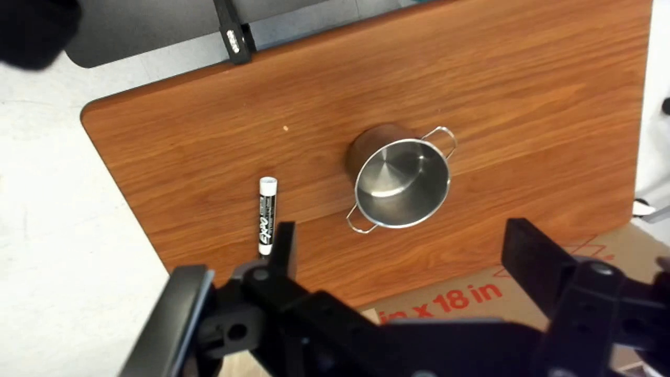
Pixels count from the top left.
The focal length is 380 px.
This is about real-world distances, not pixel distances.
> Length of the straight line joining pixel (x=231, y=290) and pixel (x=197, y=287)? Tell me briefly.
They're about 0.6 inches apart.
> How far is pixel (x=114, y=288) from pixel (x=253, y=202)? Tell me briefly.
~43.3 inches
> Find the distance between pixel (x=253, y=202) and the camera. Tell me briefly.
I'd estimate 16.9 inches.
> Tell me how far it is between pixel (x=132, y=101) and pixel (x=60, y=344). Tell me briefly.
Straight line: 57.5 inches.
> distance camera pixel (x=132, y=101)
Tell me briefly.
Maybe 14.4 inches.
